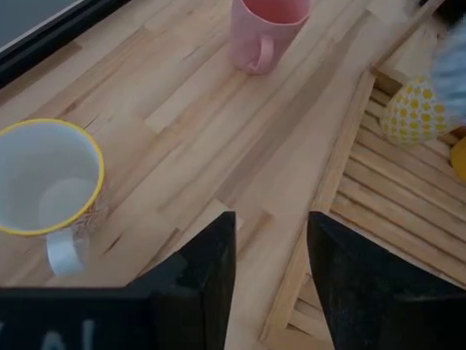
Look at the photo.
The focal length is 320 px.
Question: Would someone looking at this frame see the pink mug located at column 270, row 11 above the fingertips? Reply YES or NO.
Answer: YES

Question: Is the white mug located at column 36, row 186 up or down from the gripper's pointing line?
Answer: down

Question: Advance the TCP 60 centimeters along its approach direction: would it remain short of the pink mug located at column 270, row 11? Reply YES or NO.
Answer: NO

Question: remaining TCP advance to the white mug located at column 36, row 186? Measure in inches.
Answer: around 7 inches

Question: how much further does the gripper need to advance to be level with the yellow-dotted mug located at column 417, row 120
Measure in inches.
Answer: around 11 inches

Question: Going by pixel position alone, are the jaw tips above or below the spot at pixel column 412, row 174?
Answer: below

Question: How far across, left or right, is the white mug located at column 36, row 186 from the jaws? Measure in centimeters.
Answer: left: 21 centimeters

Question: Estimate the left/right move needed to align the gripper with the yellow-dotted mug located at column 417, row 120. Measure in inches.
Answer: right: 8 inches

